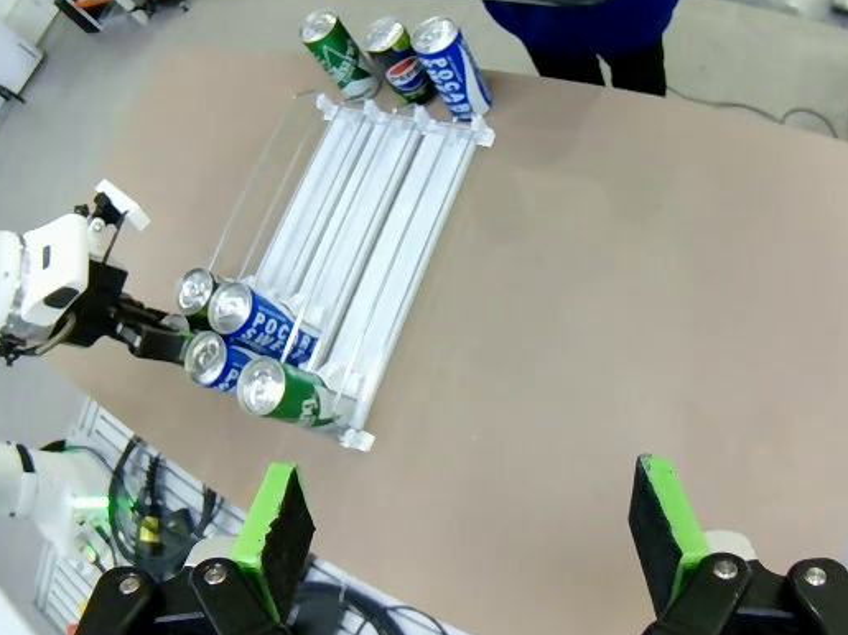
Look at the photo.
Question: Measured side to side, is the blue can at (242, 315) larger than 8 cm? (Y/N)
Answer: N.

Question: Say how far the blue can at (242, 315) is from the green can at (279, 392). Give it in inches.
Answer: 3.5 in.

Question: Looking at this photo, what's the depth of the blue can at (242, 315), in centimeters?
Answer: 52.0 cm.

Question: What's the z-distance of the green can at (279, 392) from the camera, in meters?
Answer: 0.481 m.

